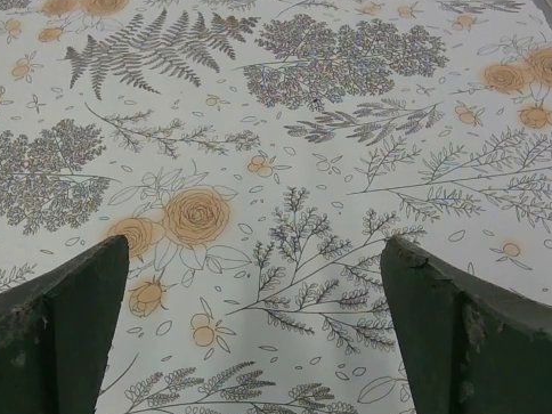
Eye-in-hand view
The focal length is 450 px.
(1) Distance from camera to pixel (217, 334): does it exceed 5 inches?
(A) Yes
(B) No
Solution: A
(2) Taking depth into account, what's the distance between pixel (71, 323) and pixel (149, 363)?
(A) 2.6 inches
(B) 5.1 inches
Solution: B
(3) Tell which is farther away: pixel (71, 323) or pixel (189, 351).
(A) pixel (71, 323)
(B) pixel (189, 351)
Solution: B
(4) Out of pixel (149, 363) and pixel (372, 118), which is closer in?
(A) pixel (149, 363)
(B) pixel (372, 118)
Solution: A
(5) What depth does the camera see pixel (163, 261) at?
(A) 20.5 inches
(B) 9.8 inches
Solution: B
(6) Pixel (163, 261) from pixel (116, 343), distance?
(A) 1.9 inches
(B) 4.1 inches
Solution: A
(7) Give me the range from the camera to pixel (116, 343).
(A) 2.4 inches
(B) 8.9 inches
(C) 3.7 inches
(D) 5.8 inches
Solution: B
